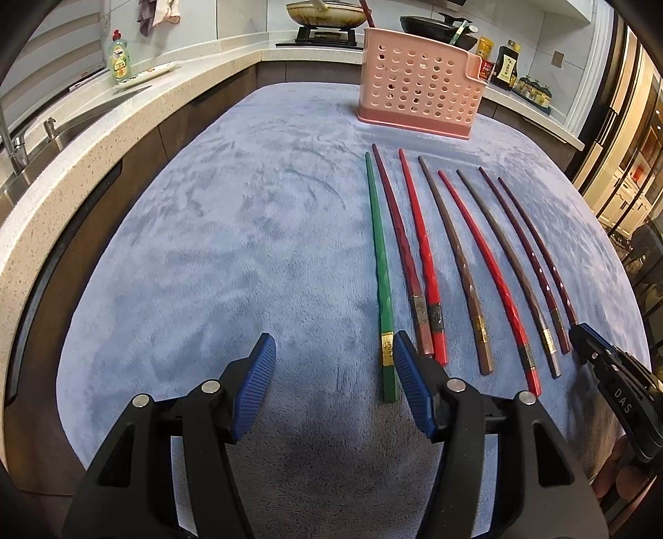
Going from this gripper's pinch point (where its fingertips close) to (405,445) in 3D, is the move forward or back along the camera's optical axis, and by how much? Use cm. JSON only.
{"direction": "back", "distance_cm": 2.6}

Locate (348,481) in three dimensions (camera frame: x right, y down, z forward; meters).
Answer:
(0.008, 0.104, 0.093)

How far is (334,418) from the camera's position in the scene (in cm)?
11.3

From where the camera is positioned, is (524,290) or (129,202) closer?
(524,290)

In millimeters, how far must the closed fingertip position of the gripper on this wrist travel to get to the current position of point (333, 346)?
10

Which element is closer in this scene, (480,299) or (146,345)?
(146,345)

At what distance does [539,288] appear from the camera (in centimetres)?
16.8

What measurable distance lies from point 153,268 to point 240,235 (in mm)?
73

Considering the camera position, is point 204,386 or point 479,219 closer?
point 204,386

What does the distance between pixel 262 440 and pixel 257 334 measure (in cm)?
5.9

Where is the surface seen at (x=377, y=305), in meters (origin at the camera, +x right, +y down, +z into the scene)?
(0.028, 0.022, 0.154)

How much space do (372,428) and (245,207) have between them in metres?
0.181

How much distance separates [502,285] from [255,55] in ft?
2.559

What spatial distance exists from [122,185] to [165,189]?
3.99 inches

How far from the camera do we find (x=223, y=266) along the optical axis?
162 mm

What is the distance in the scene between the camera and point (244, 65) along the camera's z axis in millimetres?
463

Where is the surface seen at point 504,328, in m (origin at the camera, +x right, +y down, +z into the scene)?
(0.121, 0.041, 0.145)

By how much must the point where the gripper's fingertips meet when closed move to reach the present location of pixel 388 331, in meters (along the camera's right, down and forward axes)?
(0.032, 0.001, 0.011)

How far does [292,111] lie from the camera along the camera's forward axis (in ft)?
1.085

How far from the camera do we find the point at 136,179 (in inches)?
10.05

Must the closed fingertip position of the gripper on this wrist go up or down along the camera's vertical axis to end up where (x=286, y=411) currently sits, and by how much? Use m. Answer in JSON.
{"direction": "down", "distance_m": 0.037}

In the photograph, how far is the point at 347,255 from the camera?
174 mm

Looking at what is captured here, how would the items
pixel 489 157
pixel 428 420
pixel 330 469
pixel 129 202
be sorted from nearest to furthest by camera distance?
1. pixel 428 420
2. pixel 330 469
3. pixel 129 202
4. pixel 489 157

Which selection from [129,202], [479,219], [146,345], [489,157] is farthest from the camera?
[489,157]

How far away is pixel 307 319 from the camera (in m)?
0.145

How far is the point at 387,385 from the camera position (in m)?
0.123

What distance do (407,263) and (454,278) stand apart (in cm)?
3.7
